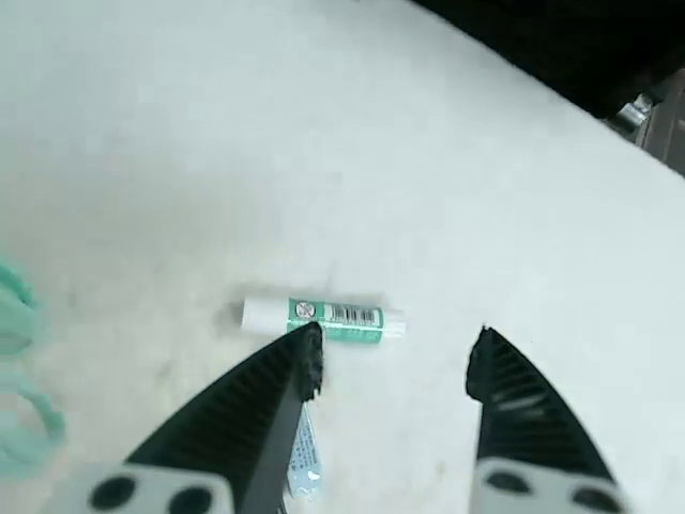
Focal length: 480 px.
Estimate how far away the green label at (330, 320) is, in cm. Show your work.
True span ≈ 5.0 cm
Opposite edges: (289, 316), (382, 326)
Span in pixels = √((382 − 289)² + (326 − 316)²) = 94 px
Depth = focal length × true span / span in pixels = 480 × 5.0 / 94 = 25.5 cm
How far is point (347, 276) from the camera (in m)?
0.27
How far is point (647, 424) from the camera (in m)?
0.30
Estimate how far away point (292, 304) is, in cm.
25.2
